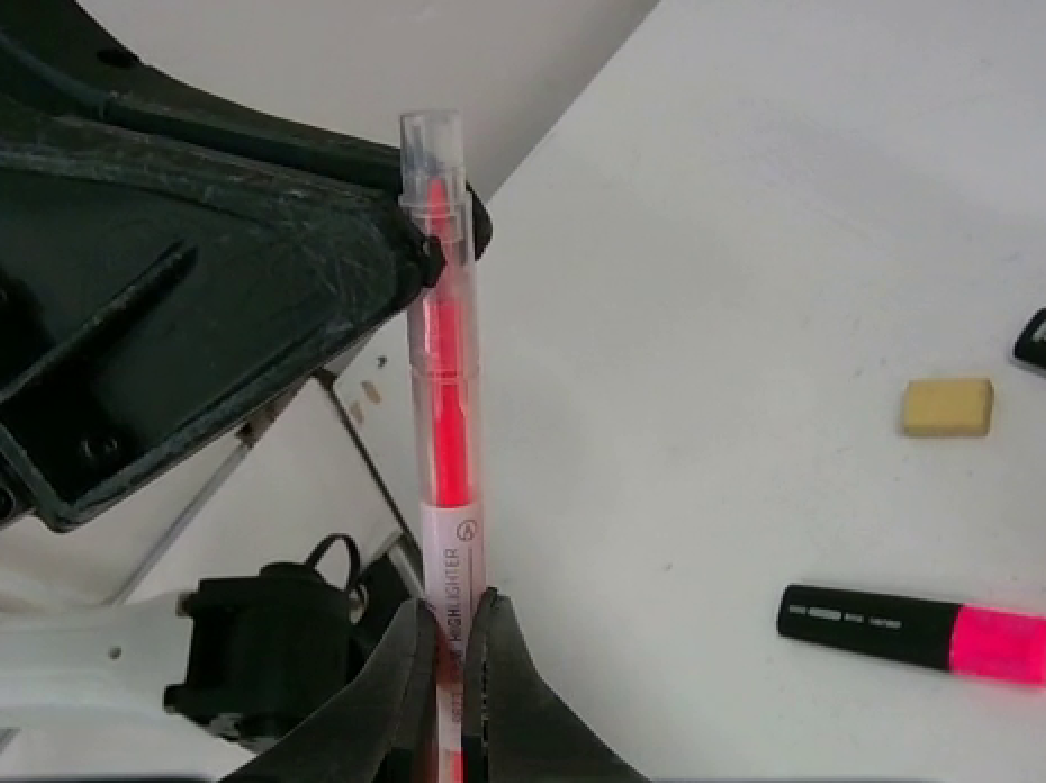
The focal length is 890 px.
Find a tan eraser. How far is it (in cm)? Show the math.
Location: (943, 406)
Opposite edges: (948, 379), (948, 435)
Size in pixels = 435 - 379 = 56 px
Physical size ~ 2.4 cm
Distance from the camera = focal length * physical size / size in pixels = 890 * 2.4 / 56 = 38.1 cm
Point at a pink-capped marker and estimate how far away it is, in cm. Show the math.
Location: (977, 642)
Opposite edges: (912, 662), (922, 602)
Size in pixels = sqrt((922 - 912)**2 + (662 - 602)**2) = 61 px
Physical size ~ 2.4 cm
Distance from the camera = focal length * physical size / size in pixels = 890 * 2.4 / 61 = 35.0 cm
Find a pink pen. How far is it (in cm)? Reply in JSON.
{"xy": [433, 151], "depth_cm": 11.6}
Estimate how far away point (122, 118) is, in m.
0.140
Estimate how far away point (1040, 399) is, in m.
0.359
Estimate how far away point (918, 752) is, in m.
0.343
